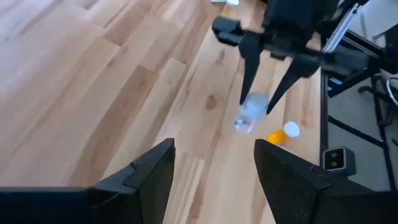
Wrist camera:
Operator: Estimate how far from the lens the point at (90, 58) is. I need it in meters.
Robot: 0.347
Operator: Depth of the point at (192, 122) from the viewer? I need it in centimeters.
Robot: 35.7
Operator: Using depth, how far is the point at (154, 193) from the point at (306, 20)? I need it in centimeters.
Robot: 26.7
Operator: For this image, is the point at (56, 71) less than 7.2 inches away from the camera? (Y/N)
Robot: N
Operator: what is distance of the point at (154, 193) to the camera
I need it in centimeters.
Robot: 7.0
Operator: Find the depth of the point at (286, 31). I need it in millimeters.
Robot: 252
